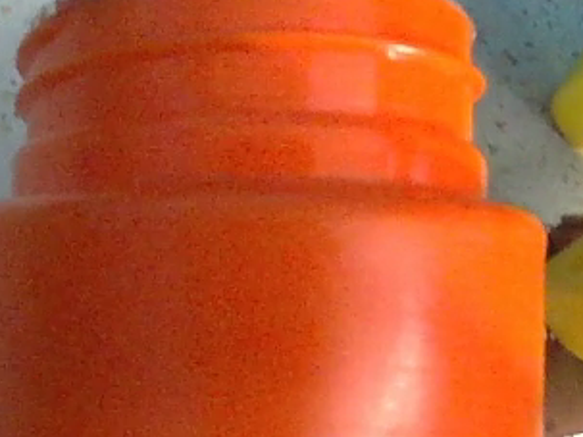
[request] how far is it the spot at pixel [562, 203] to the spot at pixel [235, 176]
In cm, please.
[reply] 14 cm
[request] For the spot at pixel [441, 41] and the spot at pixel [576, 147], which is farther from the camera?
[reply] The spot at pixel [576, 147]
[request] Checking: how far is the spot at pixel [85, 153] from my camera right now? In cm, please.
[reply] 6 cm
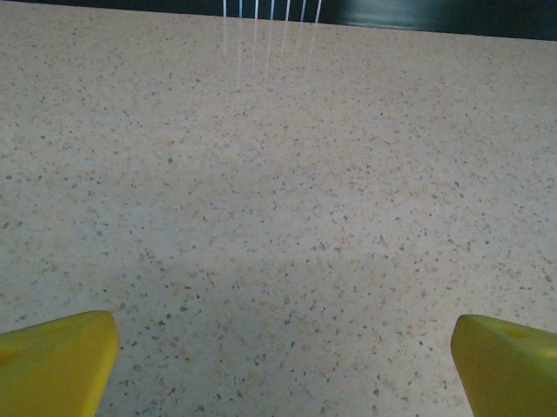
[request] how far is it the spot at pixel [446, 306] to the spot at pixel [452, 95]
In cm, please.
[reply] 24 cm
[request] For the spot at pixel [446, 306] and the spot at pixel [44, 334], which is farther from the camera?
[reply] The spot at pixel [446, 306]
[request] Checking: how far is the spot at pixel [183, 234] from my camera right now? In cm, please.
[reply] 20 cm
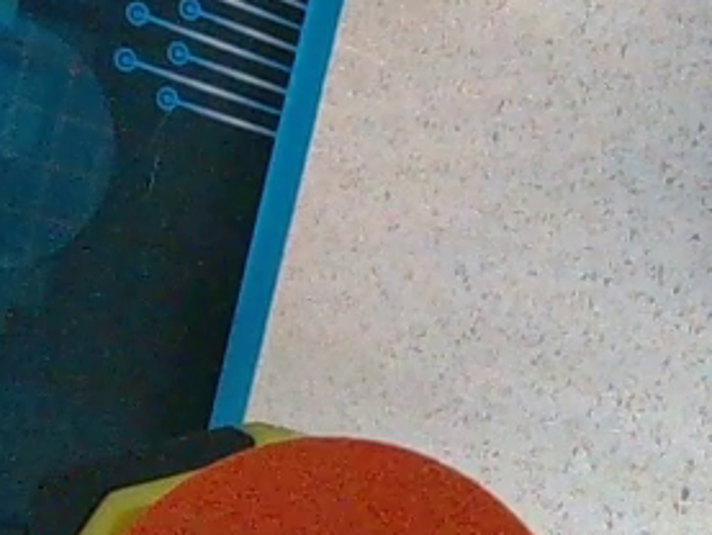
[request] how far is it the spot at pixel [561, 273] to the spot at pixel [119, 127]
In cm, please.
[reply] 40 cm
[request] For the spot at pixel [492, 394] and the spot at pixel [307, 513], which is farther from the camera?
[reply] The spot at pixel [492, 394]
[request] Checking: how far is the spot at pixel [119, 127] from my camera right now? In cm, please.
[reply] 76 cm
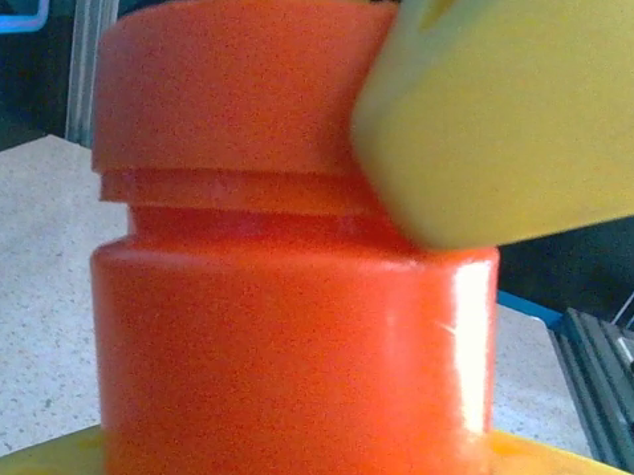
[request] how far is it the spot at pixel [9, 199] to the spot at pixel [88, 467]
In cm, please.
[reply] 55 cm
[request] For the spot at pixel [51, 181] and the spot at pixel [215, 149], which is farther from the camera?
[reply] The spot at pixel [51, 181]
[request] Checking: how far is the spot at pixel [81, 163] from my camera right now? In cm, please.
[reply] 65 cm
